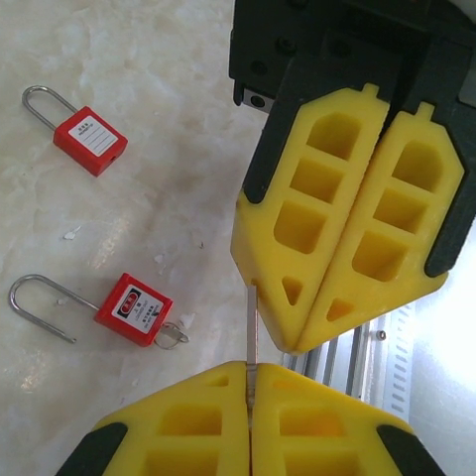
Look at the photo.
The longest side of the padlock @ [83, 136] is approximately ninety-five millimetres.
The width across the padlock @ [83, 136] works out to forty-one millimetres.
